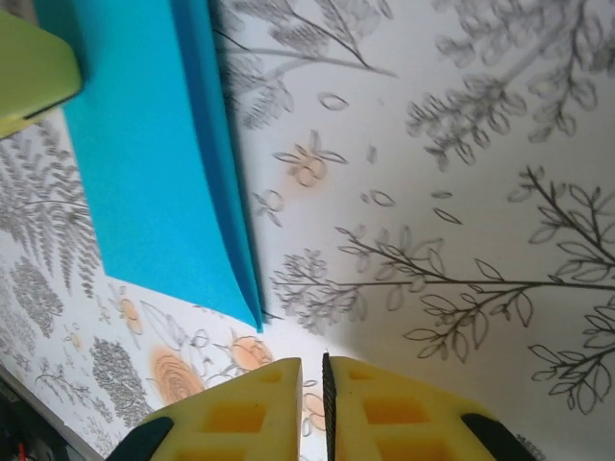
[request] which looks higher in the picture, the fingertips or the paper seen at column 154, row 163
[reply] In the picture, the paper seen at column 154, row 163 appears higher than the fingertips.
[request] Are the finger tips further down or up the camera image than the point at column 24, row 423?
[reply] In the camera image, the finger tips appear further up.
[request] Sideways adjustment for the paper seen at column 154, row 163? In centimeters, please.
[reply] 5.1 cm left, more or less.
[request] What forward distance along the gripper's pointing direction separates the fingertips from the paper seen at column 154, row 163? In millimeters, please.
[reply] I'd say 50 mm.
